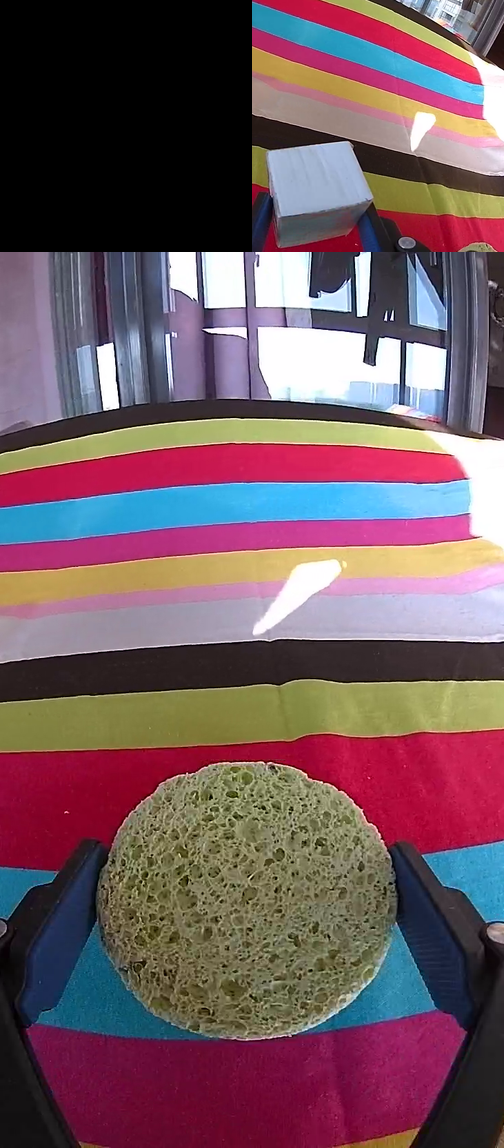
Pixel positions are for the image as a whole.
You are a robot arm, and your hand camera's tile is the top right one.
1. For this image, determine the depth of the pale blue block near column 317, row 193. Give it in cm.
8.6 centimeters.
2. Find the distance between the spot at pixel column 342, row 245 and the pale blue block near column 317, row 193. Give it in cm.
9.6 centimeters.
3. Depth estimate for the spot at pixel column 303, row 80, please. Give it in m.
0.299 meters.
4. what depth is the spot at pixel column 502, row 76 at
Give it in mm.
570 millimeters.
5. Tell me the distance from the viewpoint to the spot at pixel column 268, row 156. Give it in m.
0.090 meters.
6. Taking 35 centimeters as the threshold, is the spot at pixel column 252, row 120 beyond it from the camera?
No.
